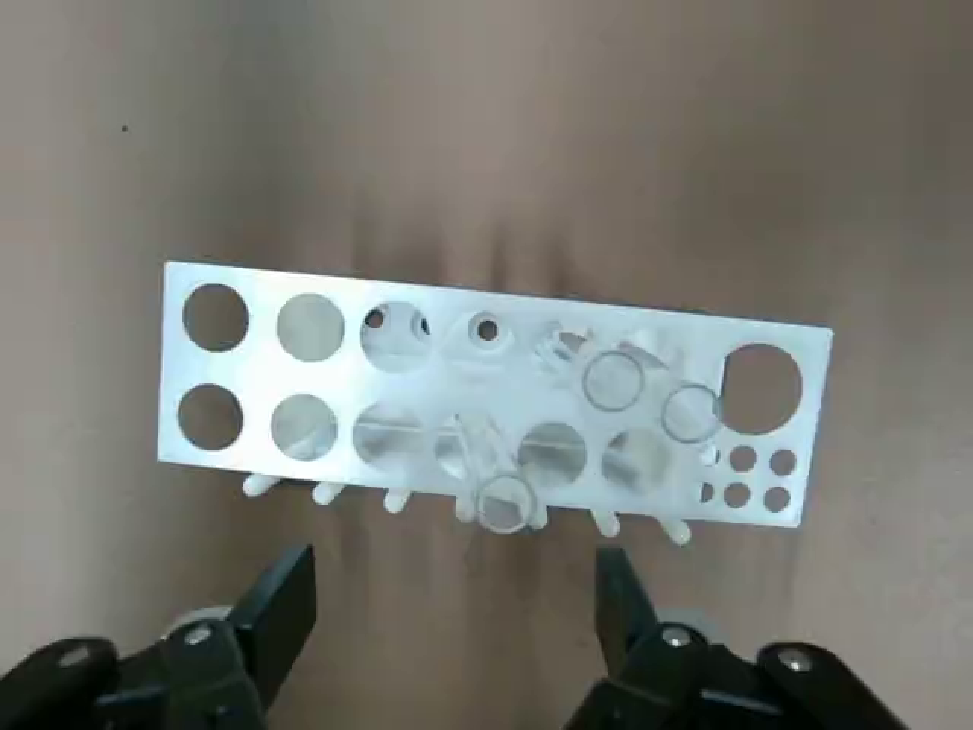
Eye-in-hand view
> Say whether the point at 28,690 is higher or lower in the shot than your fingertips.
Lower.
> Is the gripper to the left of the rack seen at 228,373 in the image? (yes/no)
No.
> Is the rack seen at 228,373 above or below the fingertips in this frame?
Above.
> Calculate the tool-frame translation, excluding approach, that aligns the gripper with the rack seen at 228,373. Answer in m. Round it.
Left 0.08 m and up 0.05 m.
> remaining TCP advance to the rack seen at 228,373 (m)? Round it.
0.04 m.
